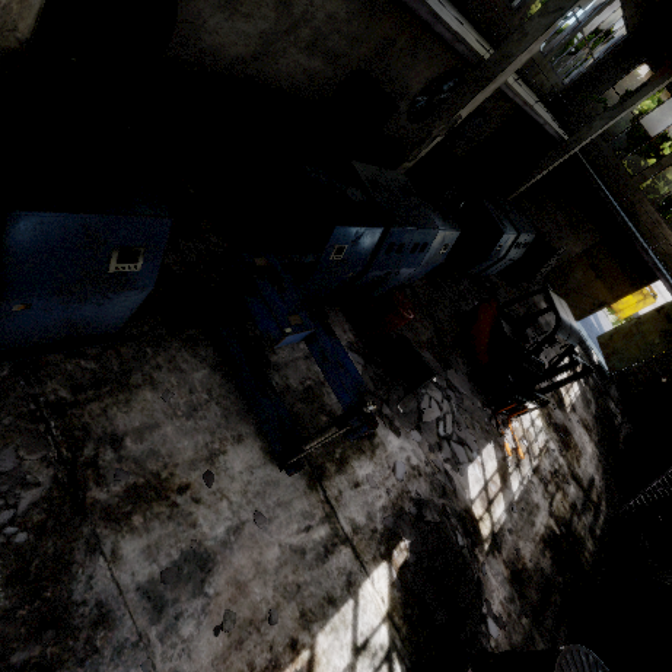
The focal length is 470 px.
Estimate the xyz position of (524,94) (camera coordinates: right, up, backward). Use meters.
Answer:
(5.44, 7.01, -13.91)

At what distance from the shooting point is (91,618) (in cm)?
388

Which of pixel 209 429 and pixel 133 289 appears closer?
pixel 133 289

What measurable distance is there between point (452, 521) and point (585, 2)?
32.9 ft

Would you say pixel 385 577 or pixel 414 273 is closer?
pixel 385 577

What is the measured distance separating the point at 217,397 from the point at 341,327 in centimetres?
338

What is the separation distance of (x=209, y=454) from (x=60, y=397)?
5.70 ft

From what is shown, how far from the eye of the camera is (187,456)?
526 cm

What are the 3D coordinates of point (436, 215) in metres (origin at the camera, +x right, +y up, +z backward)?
(2.15, 2.59, -10.22)

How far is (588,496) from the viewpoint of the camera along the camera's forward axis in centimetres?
1298

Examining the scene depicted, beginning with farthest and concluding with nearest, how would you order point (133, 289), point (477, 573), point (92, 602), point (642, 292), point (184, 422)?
point (642, 292), point (477, 573), point (184, 422), point (133, 289), point (92, 602)

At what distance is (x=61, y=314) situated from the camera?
4326 mm

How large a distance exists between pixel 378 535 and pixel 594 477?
1016 centimetres

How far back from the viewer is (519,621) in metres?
8.04

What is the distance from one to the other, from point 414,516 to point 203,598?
3.90 metres

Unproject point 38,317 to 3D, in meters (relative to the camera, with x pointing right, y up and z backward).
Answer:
(-2.73, 0.17, -4.16)

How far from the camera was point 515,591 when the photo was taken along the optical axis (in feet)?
27.6

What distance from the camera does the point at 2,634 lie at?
3.44 metres

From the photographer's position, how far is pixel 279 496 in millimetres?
5870

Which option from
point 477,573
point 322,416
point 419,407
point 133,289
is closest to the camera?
point 133,289

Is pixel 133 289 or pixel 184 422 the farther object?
pixel 184 422

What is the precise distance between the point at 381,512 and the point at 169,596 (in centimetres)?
347

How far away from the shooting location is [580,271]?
72.5 feet
